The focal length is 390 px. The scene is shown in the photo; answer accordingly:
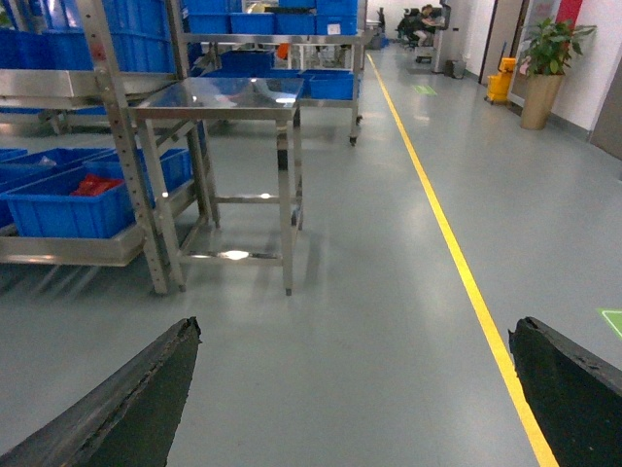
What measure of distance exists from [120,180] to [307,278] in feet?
3.04

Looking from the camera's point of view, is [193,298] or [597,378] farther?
[193,298]

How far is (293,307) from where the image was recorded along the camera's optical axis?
1.61m

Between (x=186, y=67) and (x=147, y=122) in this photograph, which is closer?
(x=147, y=122)

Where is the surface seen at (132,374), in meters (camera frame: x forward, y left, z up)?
(0.076, 0.036, -0.026)

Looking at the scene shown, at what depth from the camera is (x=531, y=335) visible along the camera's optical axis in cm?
9.4

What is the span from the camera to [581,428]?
0.259 ft

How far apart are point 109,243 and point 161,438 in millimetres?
1458

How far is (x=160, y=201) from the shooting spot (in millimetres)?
1460

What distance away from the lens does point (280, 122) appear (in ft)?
4.18

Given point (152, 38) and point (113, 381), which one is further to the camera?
point (152, 38)

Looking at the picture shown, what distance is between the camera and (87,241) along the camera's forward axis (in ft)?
4.47

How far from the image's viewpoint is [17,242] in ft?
4.51

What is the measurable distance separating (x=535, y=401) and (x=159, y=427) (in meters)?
0.09

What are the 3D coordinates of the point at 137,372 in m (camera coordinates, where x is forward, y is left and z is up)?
(0.077, 0.035, -0.026)

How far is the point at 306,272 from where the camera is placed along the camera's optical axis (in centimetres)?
182.7

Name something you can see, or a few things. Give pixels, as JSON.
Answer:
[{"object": "potted plant", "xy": [546, 58]}, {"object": "yellow mop bucket", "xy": [501, 82]}]

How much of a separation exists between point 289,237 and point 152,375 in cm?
144.5
